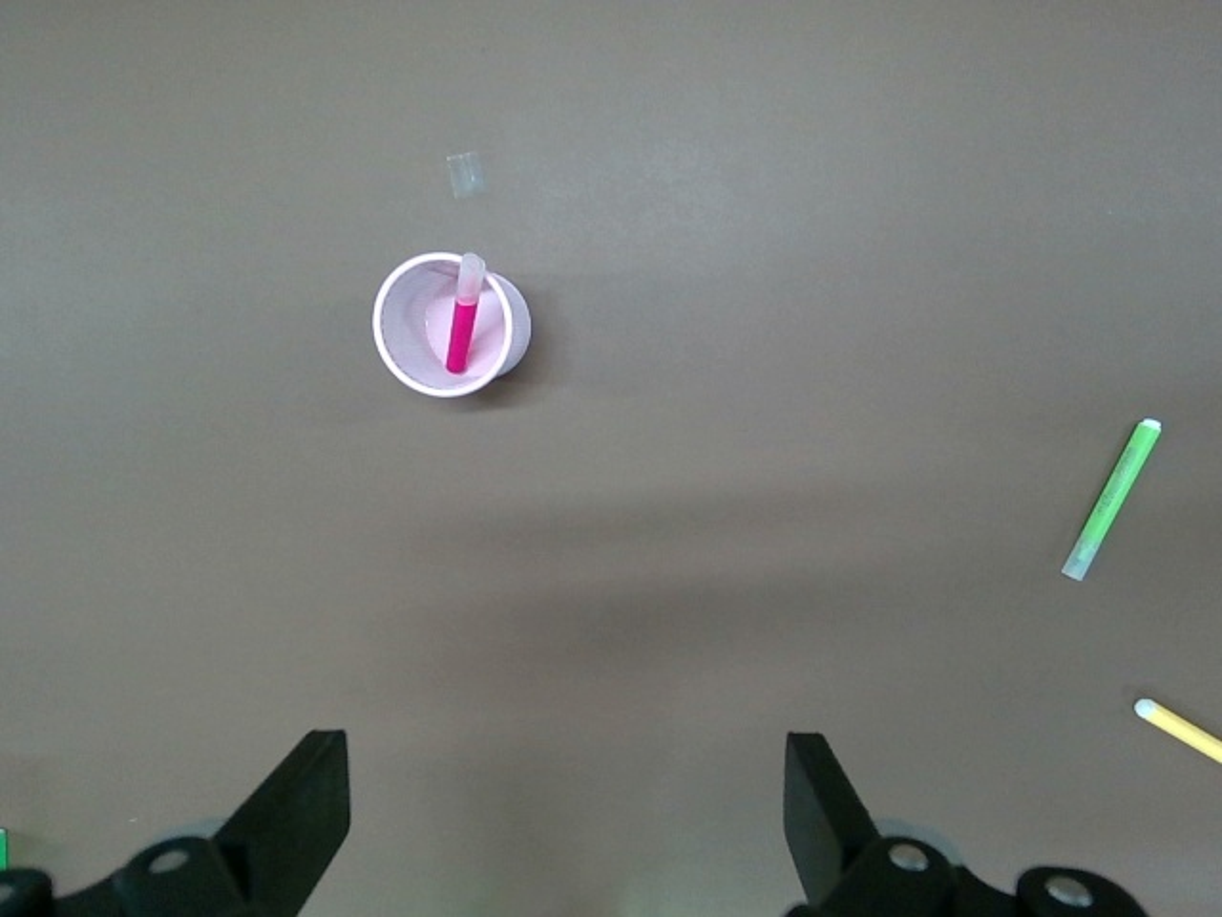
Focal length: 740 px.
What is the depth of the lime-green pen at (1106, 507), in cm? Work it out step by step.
Actual size ~ 12.9 cm
Edges: (1071, 575), (1153, 420)
Apparent size = sqrt((1153 - 1071)**2 + (575 - 420)**2) = 175 px
Depth = focal length * actual size / apparent size = 740 * 12.9 / 175 = 54.5 cm
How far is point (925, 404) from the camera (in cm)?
55.4
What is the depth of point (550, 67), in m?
0.525
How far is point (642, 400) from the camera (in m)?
0.564
